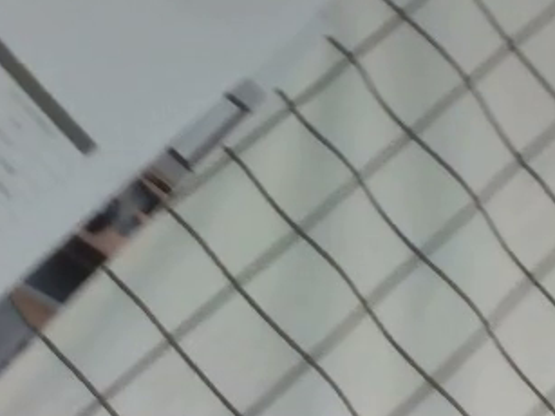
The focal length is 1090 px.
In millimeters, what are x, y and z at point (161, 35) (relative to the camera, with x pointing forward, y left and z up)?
(492, 51, 76)

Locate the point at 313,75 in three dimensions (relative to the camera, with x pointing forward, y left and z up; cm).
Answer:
(51.7, -1.7, 6.2)

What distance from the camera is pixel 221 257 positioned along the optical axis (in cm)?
47.6

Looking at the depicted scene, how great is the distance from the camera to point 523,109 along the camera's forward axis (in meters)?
0.550

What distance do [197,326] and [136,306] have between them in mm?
28

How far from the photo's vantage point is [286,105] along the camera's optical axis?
50.8 cm

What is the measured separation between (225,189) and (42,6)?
110 millimetres

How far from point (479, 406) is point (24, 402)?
0.669ft

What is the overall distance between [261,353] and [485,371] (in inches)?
4.25

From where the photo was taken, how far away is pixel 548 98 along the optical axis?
1.825 feet

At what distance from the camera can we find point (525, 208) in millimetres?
534

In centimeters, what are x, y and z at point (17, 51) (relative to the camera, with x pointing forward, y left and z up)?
(46.3, 10.9, 6.5)

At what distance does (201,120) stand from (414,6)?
0.128 meters

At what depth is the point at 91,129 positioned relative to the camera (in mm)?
468

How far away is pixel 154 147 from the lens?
478mm

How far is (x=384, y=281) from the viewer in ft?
1.635

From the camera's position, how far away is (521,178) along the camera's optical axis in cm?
53.8

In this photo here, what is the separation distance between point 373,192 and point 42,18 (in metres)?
0.166
